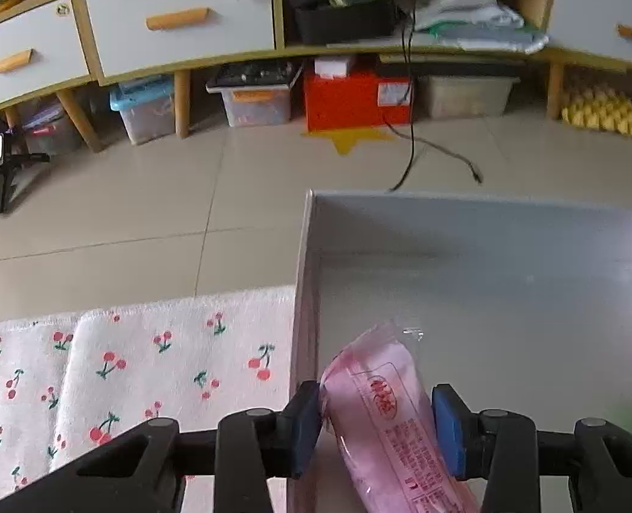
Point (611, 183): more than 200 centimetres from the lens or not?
No
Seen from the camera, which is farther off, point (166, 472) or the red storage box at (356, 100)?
The red storage box at (356, 100)
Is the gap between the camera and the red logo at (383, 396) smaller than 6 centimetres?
No
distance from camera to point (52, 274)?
73.8 centimetres
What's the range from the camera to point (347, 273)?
23.9 centimetres
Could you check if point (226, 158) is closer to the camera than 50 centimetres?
No
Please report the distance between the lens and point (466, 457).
9.3 centimetres
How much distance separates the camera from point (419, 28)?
78.4 centimetres
